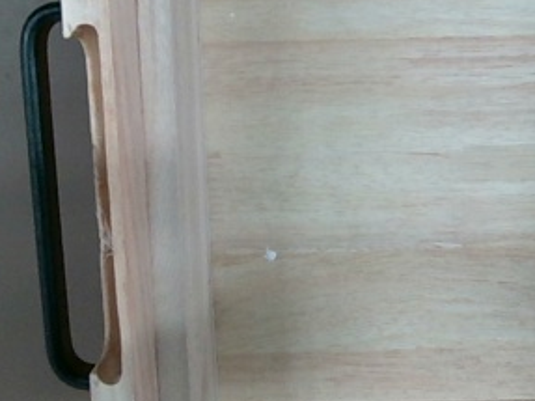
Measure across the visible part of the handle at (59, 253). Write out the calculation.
Real size ≈ 16.3 cm
Opposite edges: (36, 9), (72, 386)
Size in pixels = √((72 − 36)² + (386 − 9)²) = 379 px
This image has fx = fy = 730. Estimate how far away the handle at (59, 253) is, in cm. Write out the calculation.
Distance from the camera = focal length × real size / size in pixels = 730 × 16.3 / 379 = 31.4 cm
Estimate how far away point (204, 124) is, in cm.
34.8
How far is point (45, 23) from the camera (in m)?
0.291
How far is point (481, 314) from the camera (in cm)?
37.1
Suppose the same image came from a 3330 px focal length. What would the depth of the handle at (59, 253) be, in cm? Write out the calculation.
Distance from the camera = focal length × real size / size in pixels = 3330 × 16.3 / 379 = 143.2 cm
